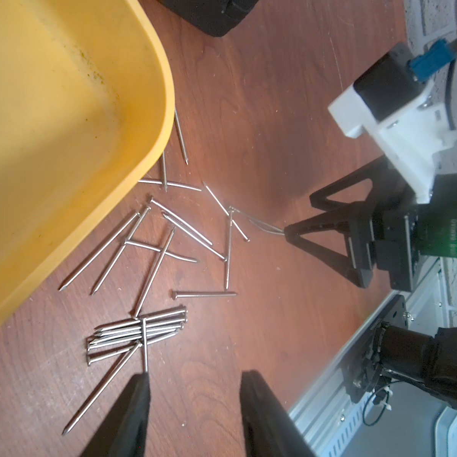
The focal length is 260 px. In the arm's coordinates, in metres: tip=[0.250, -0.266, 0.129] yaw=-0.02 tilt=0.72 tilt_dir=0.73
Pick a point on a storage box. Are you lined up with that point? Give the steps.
Storage box: pixel (158, 119)
Going straight down, the gripper lands at: (114, 307)
Offset right in the image: about 0.008 m
Offset up in the image: about 0.111 m
Image right, in the arm's axes = (cos(yaw), sin(yaw)) = (cos(-0.02), sin(-0.02)) = (1.000, -0.020)
Image up, in the arm's axes = (-sin(yaw), cos(yaw)) = (0.020, 1.000)
Move = offset right * image right + offset up * image up = 0.008 * (1.000, -0.020) + 0.111 * (0.020, 1.000) = (0.010, 0.111) m
New position = tip + move = (0.250, -0.266) + (0.010, 0.111) = (0.260, -0.155) m
Length of the move = sqrt(0.010^2 + 0.111^2) = 0.111 m
Lined up (within 0.02 m)? 0.111 >= 0.02, so no
